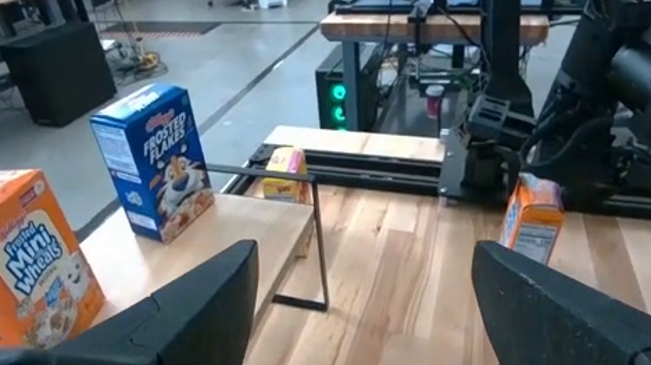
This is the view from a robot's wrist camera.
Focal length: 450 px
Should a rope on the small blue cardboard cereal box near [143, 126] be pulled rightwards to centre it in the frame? Yes
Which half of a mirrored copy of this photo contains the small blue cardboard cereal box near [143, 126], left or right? Right
